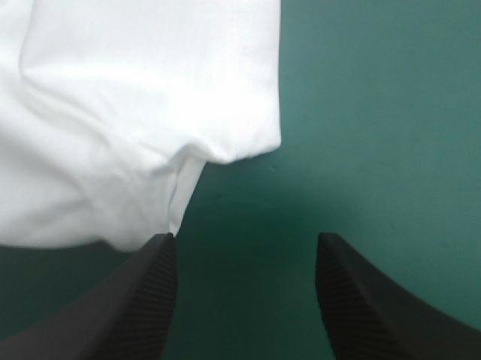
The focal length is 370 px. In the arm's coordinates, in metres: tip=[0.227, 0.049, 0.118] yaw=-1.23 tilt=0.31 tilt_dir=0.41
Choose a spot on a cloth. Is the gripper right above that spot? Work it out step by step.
Cloth: at (101, 169)
Going straight down, the gripper lands at: (244, 228)
Offset right in the picture ~ -0.049 m
Offset up in the picture ~ 0.029 m
Picture right, in the arm's axes = (cos(yaw), sin(yaw)) = (cos(-1.23), sin(-1.23)) = (0.334, -0.942)
Picture up, in the arm's axes = (-sin(yaw), cos(yaw)) = (0.942, 0.334)
Move = offset right * picture right + offset up * picture up = -0.049 * (0.334, -0.942) + 0.029 * (0.942, 0.334) = (0.011, 0.056) m
New position = tip + move = (0.227, 0.049) + (0.011, 0.056) = (0.238, 0.105) m
Distance to move = sqrt(0.011**2 + 0.056**2) = 0.057 m
Lined up (within 0.02 m)? 0.057 >= 0.02, so no
